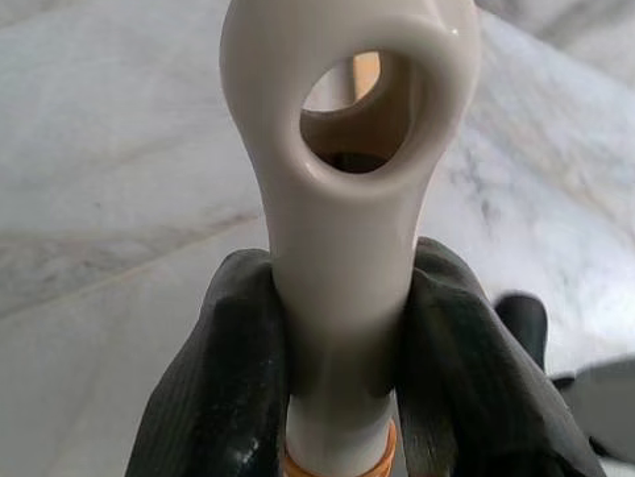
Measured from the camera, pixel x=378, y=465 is 4.1 in away.
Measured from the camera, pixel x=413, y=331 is 3.0 in away.
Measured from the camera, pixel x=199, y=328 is 2.7 in away.
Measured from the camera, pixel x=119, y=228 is 24.9 in away.
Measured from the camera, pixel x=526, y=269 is 26.8 in away.
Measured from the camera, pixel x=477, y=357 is 2.5 in away.
